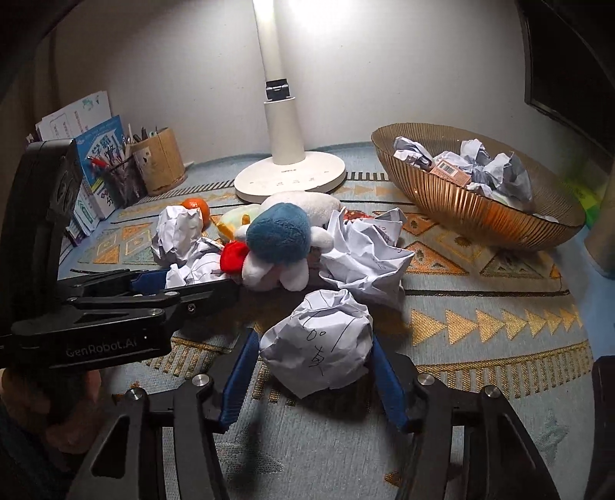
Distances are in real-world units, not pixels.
> Kindly provide the distance between point (449,121) and point (324,82).
Straight line: 21.5cm.
> Is it point (306,141) or point (460,354) that's farther from the camera?
Point (306,141) is the more distant one.
> distance camera point (324,82)
It's about 28.6cm away.
> Check whether the distance from the camera to point (349,155) is below 45cm.
Yes.
> Tell me how much more distant point (449,121) is than point (241,342).
Just about 18.5cm.
> Estimate the distance that separates point (306,141) and point (424,239).
Looks like 28.0cm.
> How far does point (424,239) lie from the point of view of this shot?
20.4cm or so.
